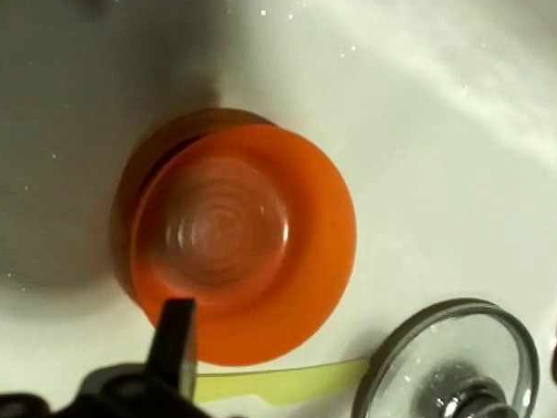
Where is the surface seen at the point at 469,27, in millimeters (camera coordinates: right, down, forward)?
(108, -102, 392)

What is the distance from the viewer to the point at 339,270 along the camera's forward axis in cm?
37.3

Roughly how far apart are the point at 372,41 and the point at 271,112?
69mm

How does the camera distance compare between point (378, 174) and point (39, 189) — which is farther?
point (378, 174)

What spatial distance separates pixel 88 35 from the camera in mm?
295

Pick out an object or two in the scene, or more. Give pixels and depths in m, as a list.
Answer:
- orange bowl (248, 239): 0.359 m

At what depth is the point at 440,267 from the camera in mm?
430

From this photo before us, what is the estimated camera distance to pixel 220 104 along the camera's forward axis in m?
0.335

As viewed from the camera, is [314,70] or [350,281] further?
[350,281]

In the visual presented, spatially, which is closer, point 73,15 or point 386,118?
point 73,15

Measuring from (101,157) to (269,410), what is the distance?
185 mm

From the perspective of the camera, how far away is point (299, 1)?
341mm

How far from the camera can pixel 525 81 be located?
416mm

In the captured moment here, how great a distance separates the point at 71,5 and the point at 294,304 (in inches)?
7.49

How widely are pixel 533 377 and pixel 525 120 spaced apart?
0.598 ft

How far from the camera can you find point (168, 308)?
0.147 metres

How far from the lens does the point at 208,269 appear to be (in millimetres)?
351

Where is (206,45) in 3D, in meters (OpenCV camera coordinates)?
(-0.035, -0.078, 0.323)
